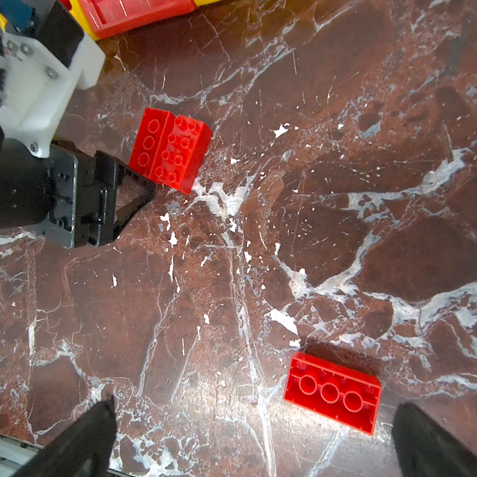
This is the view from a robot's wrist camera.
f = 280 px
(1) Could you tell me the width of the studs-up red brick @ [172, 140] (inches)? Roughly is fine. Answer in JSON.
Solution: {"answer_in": 3}
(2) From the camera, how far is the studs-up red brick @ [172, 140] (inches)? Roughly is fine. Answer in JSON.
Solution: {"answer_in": 11}
